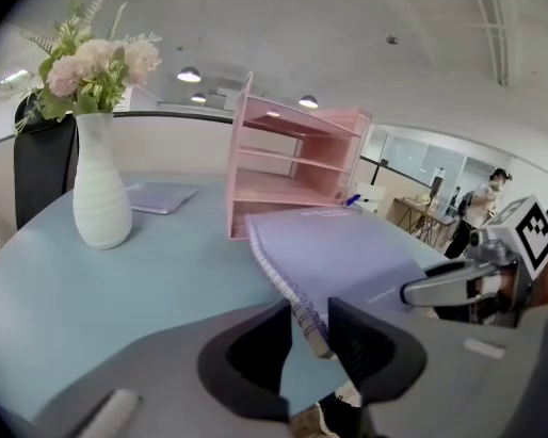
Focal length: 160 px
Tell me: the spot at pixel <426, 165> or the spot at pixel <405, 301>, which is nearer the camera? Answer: It looks like the spot at pixel <405, 301> is nearer.
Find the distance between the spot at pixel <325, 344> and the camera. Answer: I'd estimate 8 cm.
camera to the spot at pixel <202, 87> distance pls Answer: Roughly 480 cm.
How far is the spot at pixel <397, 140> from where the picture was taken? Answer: About 391 cm.
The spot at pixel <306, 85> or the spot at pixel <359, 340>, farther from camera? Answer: The spot at pixel <306, 85> is the more distant one.
